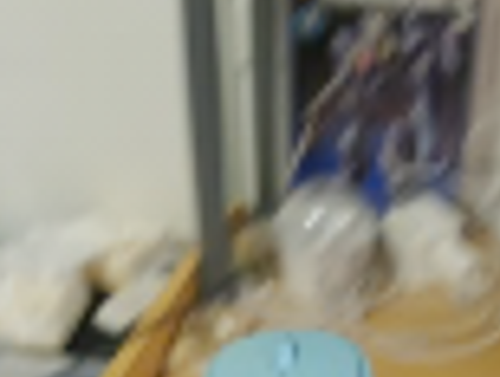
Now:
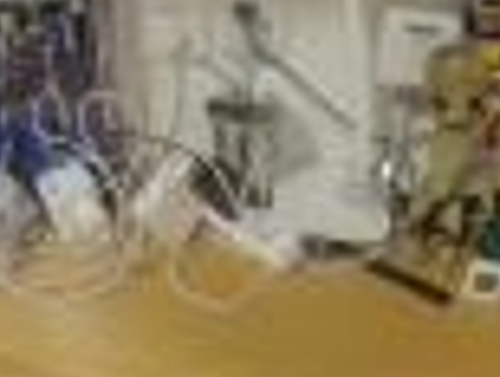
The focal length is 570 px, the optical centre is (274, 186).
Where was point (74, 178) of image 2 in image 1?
[439, 216]
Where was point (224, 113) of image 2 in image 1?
out of view
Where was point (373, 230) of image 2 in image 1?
out of view
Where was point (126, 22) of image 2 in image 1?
[488, 49]
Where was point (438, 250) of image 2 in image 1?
out of view
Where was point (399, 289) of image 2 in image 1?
out of view
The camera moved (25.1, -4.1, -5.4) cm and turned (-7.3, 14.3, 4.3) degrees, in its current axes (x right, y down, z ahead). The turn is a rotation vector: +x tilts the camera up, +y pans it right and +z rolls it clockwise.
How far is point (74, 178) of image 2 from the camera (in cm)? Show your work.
Same point in image 1: (439, 216)
Lens distortion: too large to triangulate
Depth ≈ 64.2 cm
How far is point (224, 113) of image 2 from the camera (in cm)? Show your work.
Same point in image 1: out of view, so can't triangulate
Depth ≈ 63.9 cm
